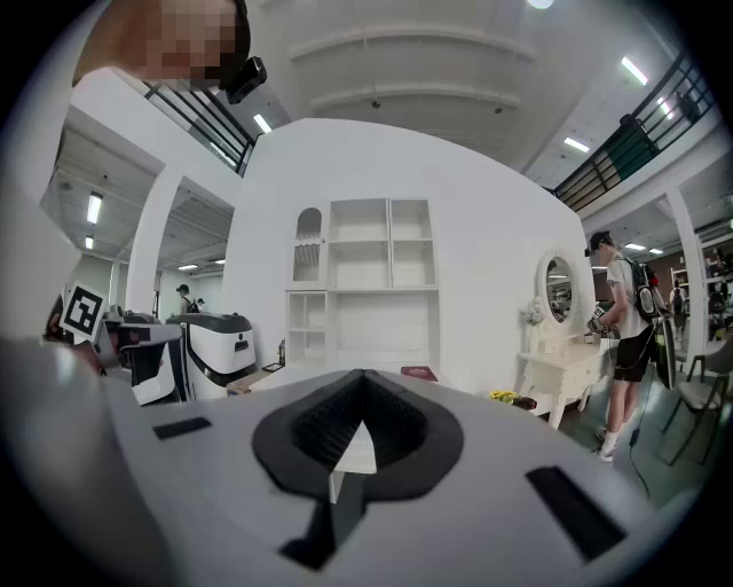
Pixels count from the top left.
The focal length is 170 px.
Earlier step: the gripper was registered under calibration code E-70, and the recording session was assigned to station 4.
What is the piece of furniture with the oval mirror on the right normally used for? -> It is normally used for grooming and applying make-up while seated before the mirror.
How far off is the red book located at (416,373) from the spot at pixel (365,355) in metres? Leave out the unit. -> 0.479
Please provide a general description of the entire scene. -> The photo shows a bright indoor space with white walls, a high ceiling and railings along an upper level. A white shelving unit stands against the central wall, and a person wearing a cap and a backpack stands beside a white dressing table on the right. A grey gripper with dark pads occupies the foreground, and a black-and-white square marker is visible on the left.
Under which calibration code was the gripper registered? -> Calibration code E-70.
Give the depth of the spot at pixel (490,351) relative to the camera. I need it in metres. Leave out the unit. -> 1.117
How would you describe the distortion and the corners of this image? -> Strong fisheye distortion with dark corners.
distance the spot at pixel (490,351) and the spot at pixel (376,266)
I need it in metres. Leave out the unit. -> 1.110
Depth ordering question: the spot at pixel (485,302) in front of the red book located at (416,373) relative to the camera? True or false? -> false
